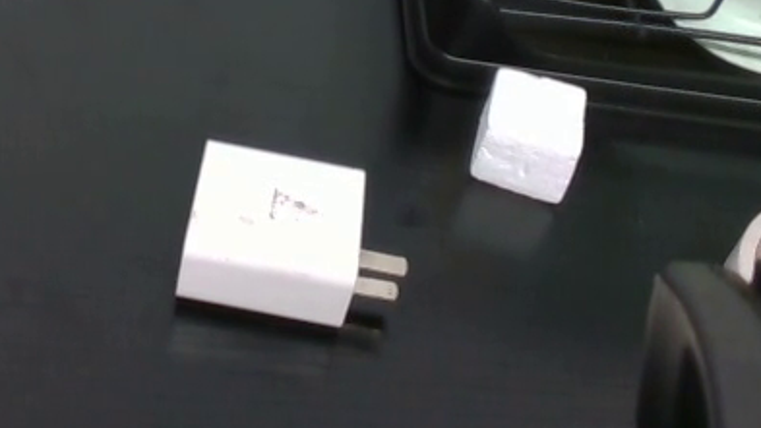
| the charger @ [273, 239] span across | 2.8in. |
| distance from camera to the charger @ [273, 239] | 14.2in. |
